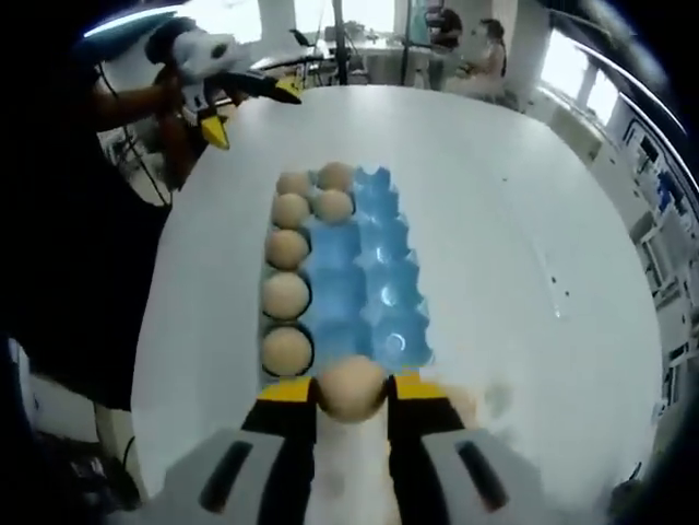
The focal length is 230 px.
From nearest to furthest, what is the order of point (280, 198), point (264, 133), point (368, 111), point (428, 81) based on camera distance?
1. point (280, 198)
2. point (264, 133)
3. point (368, 111)
4. point (428, 81)

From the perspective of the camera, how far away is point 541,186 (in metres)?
0.329

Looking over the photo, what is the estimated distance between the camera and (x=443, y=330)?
0.685 feet

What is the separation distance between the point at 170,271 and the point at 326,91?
2.070ft

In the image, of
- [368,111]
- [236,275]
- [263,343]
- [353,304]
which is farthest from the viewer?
[368,111]

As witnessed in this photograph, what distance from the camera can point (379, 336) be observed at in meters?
0.179

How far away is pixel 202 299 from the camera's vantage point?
0.229 metres

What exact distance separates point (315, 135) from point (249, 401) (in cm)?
43.9

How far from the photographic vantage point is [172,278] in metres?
0.244

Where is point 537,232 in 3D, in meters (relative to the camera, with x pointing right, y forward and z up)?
(0.291, 0.271, 0.057)

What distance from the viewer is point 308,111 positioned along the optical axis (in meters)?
0.456

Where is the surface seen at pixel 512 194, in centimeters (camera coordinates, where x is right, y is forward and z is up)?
(27.5, 31.0, 12.8)

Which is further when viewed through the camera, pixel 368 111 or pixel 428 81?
pixel 428 81

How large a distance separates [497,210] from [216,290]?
1.299 feet

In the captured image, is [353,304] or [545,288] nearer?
[353,304]

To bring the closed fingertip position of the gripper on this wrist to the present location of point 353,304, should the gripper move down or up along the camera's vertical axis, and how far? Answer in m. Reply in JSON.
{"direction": "up", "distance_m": 0.025}

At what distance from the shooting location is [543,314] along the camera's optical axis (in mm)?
210

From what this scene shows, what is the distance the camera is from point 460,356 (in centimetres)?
19.6

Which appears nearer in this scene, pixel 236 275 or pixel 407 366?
pixel 407 366

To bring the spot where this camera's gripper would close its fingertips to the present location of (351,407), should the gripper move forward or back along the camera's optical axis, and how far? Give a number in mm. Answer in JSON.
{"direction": "back", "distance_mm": 38}

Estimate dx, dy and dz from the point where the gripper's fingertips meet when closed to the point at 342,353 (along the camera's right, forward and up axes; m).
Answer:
(-0.019, 0.050, -0.013)

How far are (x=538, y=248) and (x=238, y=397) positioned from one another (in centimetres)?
42.3

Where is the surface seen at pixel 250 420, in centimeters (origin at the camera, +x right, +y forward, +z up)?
(-3.6, 6.3, -5.4)

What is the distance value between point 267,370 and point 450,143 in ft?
1.542

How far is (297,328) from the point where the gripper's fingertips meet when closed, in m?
0.077

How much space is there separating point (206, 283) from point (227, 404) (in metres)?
0.142

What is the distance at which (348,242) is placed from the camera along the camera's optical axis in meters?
0.224
